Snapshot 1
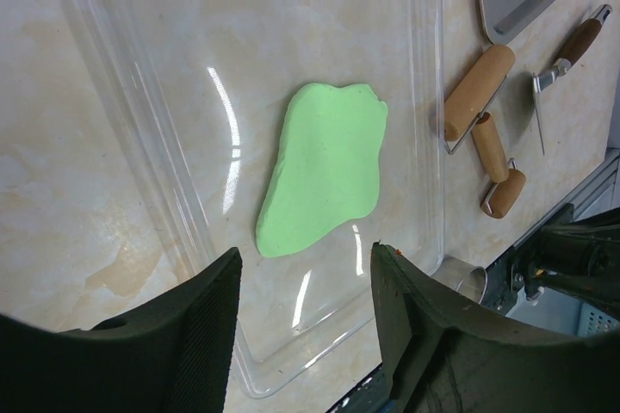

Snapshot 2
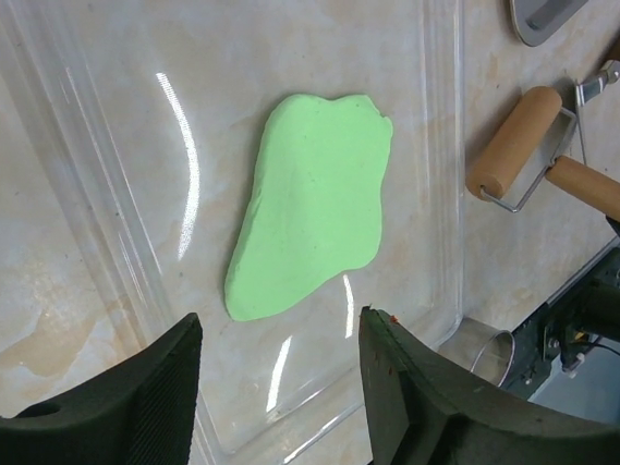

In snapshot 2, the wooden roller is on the right.
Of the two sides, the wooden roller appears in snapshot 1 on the right.
